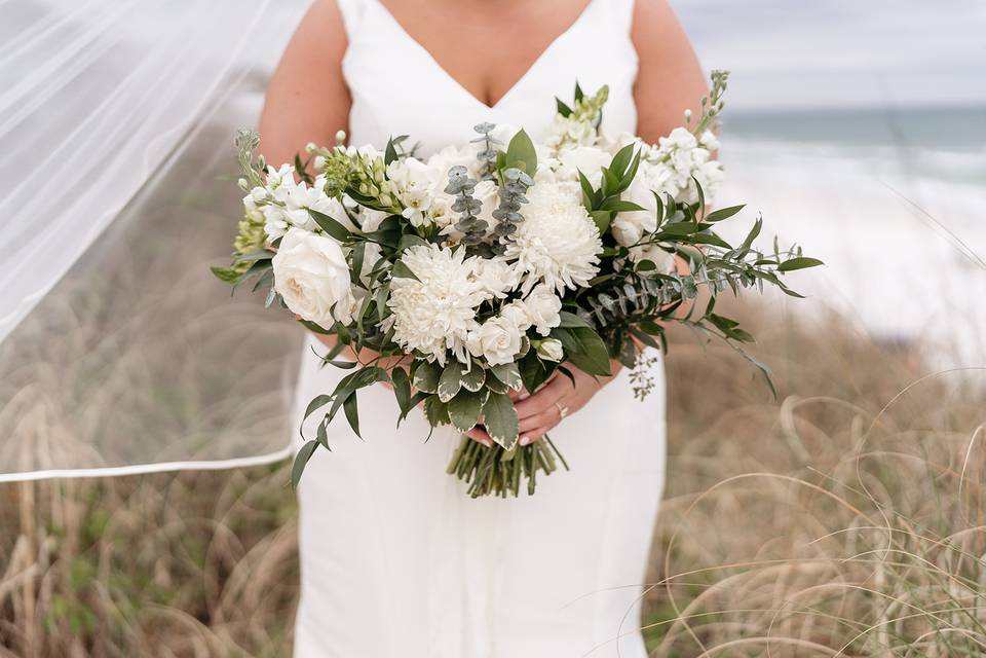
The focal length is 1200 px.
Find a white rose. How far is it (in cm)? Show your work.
Pixel: (312, 277)
Edge pixels: (289, 229), (340, 321)
Size in the image = sqrt((340 - 289)^2 + (321 - 229)^2) = 105 px
Actual size ≈ 9.2 cm
Depth = focal length * actual size / size in the image = 1200 * 9.2 / 105 = 105.1 cm
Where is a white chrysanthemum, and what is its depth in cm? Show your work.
Pixel: (435, 301)
Edge pixels: (430, 357), (441, 248)
Size in the image = sqrt((441 - 430)^2 + (357 - 248)^2) = 110 px
Actual size ≈ 9.7 cm
Depth = focal length * actual size / size in the image = 1200 * 9.7 / 110 = 105.8 cm
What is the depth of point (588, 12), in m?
1.494
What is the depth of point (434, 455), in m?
1.422
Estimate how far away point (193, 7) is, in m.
1.468
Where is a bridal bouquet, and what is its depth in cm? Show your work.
Pixel: (497, 265)
Edge pixels: (222, 278), (818, 261)
Size in the image = sqrt((818 - 222)^2 + (278 - 261)^2) = 596 px
Actual size ≈ 55.0 cm
Depth = focal length * actual size / size in the image = 1200 * 55.0 / 596 = 110.7 cm
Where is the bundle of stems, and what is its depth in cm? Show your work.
Pixel: (503, 466)
Edge pixels: (446, 471), (567, 463)
Size in the image = sqrt((567 - 446)^2 + (471 - 463)^2) = 121 px
Actual size ≈ 13.7 cm
Depth = focal length * actual size / size in the image = 1200 * 13.7 / 121 = 135.9 cm
